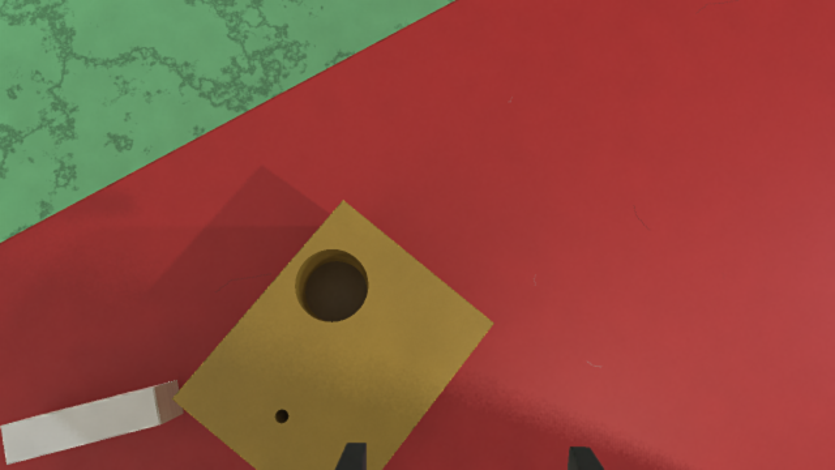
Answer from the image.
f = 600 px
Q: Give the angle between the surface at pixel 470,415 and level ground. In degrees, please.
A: 0
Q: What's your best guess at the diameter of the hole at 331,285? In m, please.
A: 0.03
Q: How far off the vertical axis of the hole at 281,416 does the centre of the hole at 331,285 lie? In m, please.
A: 0.06
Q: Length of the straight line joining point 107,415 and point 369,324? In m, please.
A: 0.14
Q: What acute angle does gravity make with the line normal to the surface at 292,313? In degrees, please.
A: 0
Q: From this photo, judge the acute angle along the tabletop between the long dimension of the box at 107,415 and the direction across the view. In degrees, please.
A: 14
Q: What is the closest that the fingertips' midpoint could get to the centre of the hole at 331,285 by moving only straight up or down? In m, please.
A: 0.06
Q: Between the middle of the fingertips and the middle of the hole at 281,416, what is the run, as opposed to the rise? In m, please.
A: 0.06
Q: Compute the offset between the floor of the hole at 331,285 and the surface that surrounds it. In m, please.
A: 0.05
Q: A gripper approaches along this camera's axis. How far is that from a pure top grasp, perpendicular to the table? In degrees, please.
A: 10
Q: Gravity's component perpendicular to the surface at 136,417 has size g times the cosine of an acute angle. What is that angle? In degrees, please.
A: 0
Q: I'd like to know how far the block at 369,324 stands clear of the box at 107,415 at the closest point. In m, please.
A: 0.02
